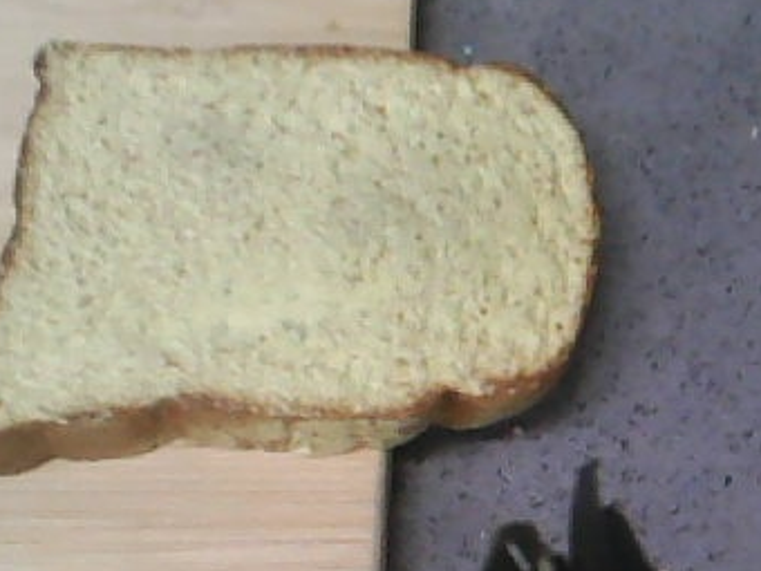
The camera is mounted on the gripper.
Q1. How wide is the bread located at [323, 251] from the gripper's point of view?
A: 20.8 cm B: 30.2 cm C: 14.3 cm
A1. C

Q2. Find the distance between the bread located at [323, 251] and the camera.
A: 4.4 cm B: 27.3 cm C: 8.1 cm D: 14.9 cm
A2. B

